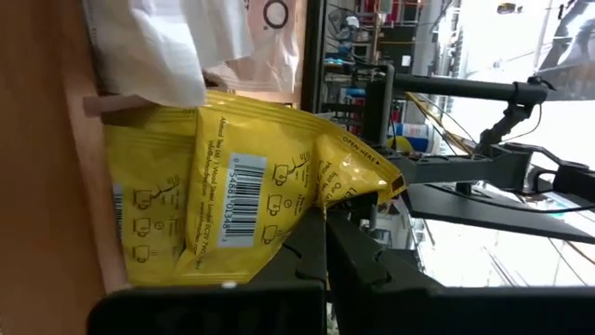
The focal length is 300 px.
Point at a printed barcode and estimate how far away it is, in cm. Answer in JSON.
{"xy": [246, 164], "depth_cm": 9.2}
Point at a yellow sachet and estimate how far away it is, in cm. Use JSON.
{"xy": [280, 163], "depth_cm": 9.4}
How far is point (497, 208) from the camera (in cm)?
82.6
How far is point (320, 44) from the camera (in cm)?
47.6
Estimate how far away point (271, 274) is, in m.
0.062
